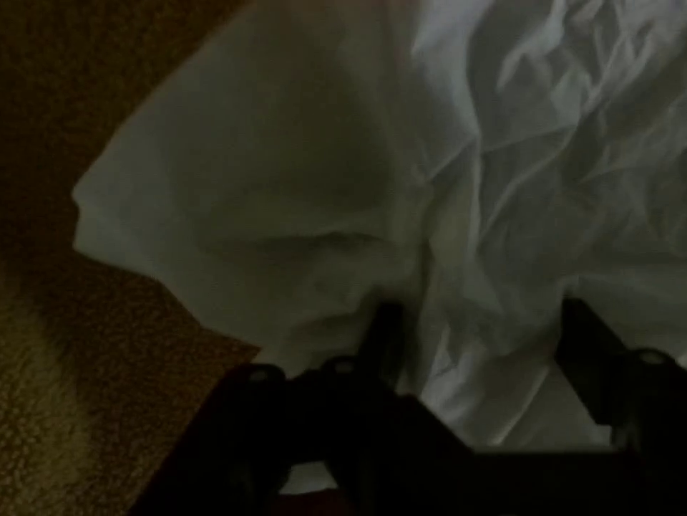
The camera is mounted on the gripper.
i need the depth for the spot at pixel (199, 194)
Around 0.143 m

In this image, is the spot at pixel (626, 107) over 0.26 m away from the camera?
No

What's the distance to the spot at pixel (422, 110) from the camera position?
Around 0.137 m

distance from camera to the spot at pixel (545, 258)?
Around 0.148 m

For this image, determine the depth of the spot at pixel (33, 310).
Around 0.147 m

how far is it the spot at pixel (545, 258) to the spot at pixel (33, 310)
Around 0.141 m

